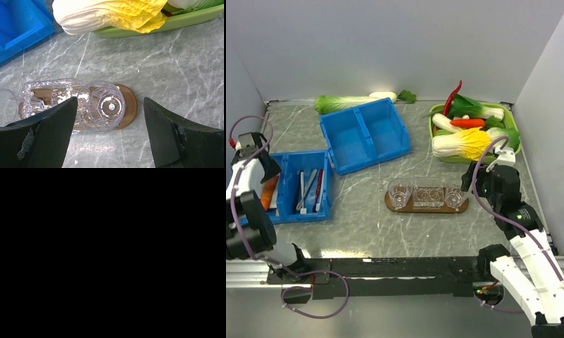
To bring the tool in line with the green vegetable tray at column 189, row 17, nudge it right.
Counting only the direction the gripper points, the green vegetable tray at column 189, row 17 is ahead of the jaw tips by 183mm.
For the fingertips to be even with the yellow-white cabbage at column 112, row 14, the arm must advance 146mm.
